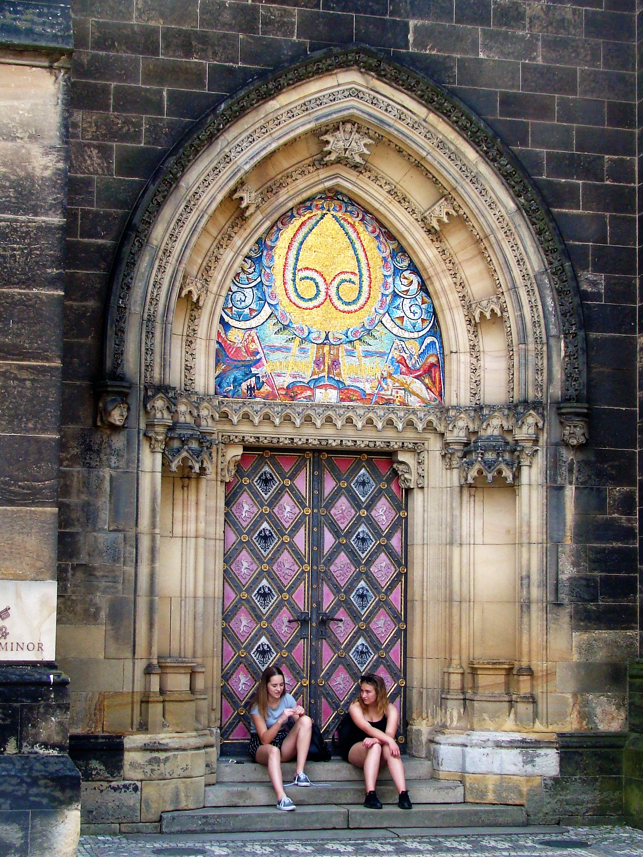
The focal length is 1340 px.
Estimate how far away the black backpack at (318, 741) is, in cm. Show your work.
Opposite edges: (315, 723), (309, 760)
Actual size ≈ 30.4 cm
Apparent size = sqrt((315 - 309)^2 + (760 - 723)^2) = 37 px
Depth = focal length * actual size / apparent size = 1340 * 30.4 / 37 = 1101.0 cm
